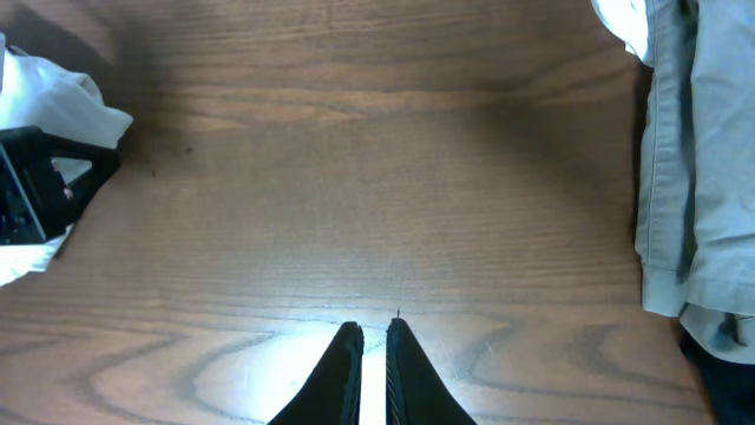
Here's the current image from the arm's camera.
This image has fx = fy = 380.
the white cloth at <51, 96> separation from fingertips:
30 centimetres
the grey-beige garment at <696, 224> separation from fingertips:
27 centimetres
